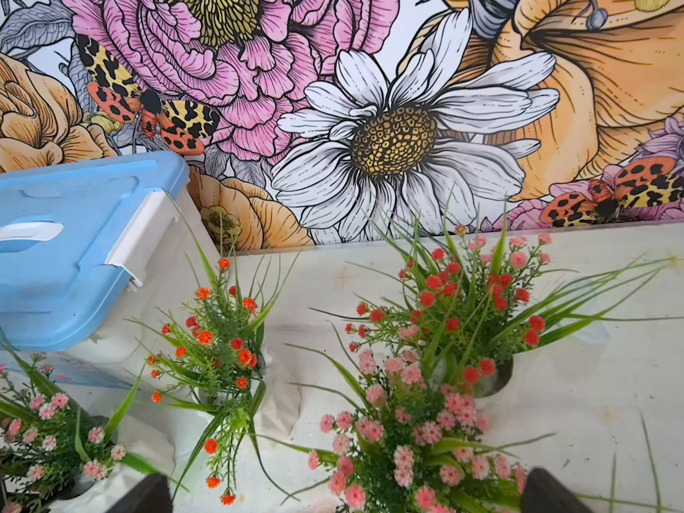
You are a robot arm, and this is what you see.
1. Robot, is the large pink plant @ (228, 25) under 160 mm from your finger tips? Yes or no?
no
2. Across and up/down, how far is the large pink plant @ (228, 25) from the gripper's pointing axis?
left 112 mm / up 141 mm
